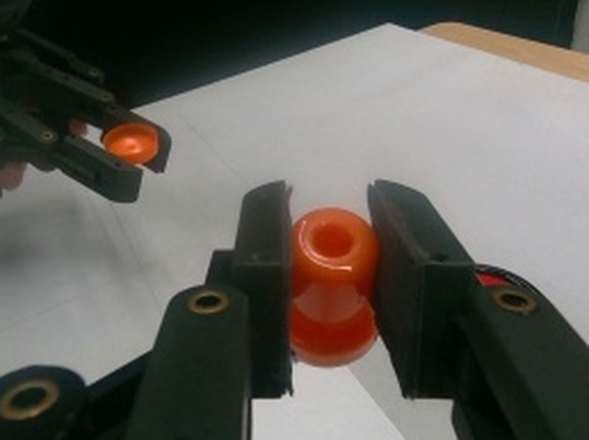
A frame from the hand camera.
If the robot pushed the small orange bottle at [332, 235] sideways toward the small orange peg at [131, 142], would it push to the right or left, as seen by the camera?
A. right
B. left
-> B. left
Would pushing the small orange bottle at [332, 235] to the left, as seen from the camera, move it toward the small orange peg at [131, 142]?
A. yes
B. no
-> A. yes
Which of the small orange bottle at [332, 235] or the small orange peg at [131, 142] leaves more empty space between itself and the bottom of the image?
A. the small orange bottle
B. the small orange peg
-> B. the small orange peg
